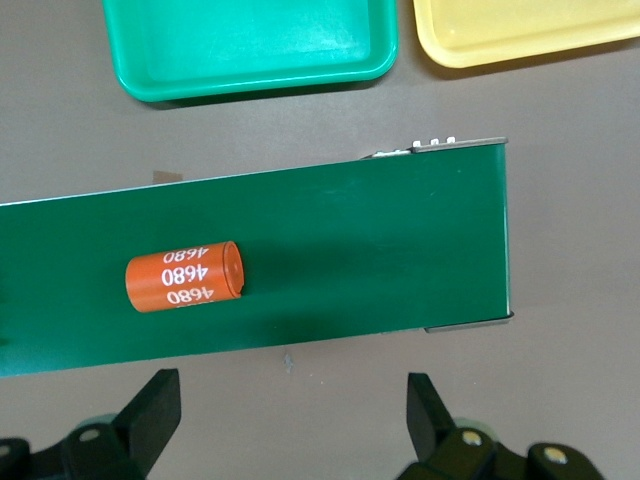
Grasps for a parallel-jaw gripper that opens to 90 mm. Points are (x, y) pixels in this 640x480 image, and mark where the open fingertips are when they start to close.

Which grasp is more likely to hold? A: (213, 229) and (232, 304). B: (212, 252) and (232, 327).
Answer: A

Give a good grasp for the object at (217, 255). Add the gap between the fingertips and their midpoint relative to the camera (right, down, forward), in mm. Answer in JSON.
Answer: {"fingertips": [[179, 233], [199, 310]], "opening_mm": 65, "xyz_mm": [-107, 25, 313]}

